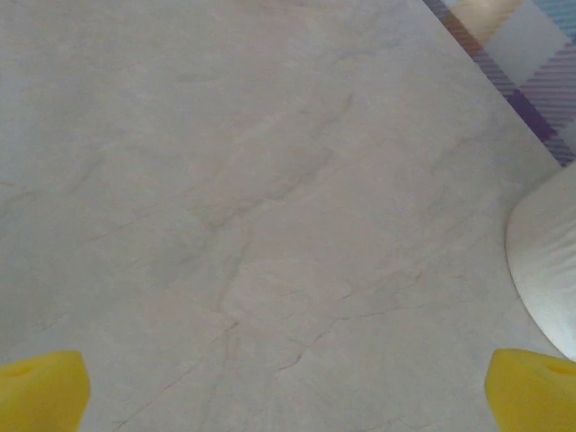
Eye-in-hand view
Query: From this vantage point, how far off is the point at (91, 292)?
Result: 27.6 centimetres
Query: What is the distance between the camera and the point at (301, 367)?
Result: 29.6 centimetres
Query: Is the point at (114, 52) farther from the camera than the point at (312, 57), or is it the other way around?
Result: the point at (312, 57)
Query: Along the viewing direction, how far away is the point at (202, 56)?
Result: 41.7 centimetres
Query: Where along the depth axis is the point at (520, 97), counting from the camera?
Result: 60.7 centimetres
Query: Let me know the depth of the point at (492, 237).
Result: 42.0 centimetres
